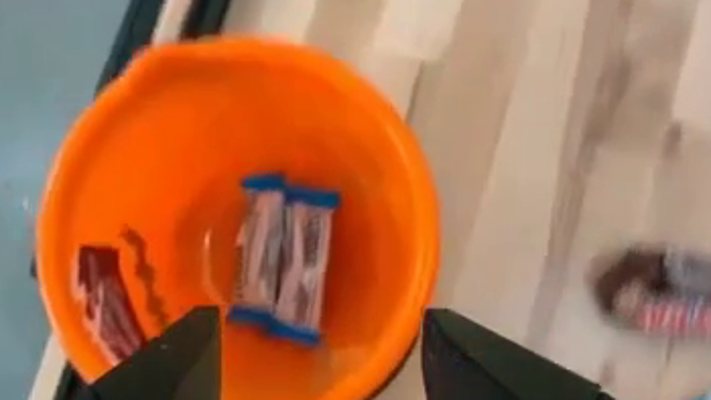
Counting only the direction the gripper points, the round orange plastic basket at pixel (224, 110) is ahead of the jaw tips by 0.228 m.
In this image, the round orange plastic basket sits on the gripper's left.
